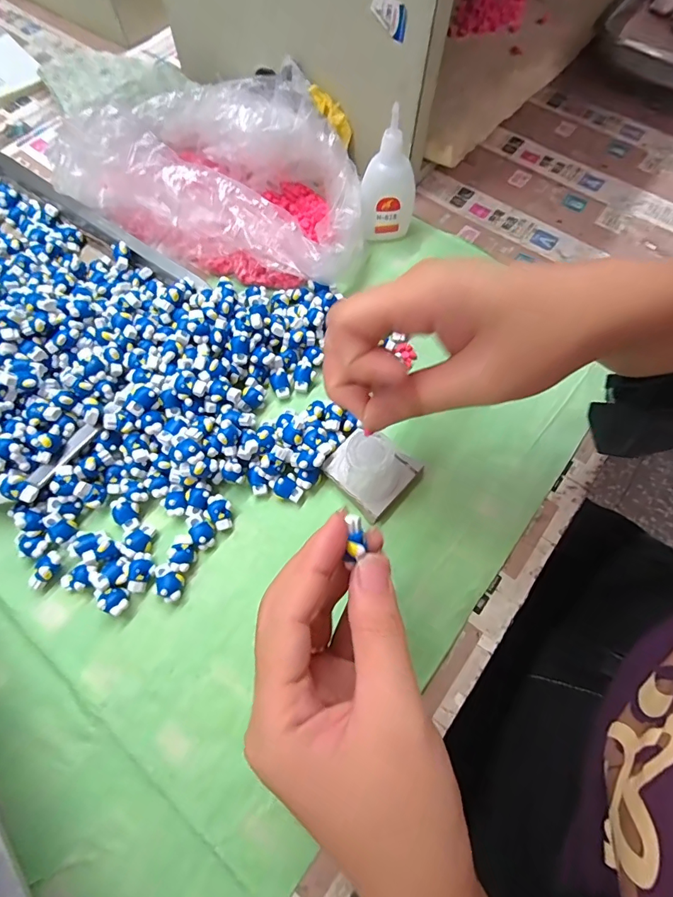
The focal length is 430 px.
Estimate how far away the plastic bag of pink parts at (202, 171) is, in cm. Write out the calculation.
Edges: (52, 171), (357, 171)
Real span ~ 25.7 cm
Span in pixels = 357 - 52 = 305 px
Distance = focal length * real span / span in pixels = 430 * 25.7 / 305 = 36.2 cm
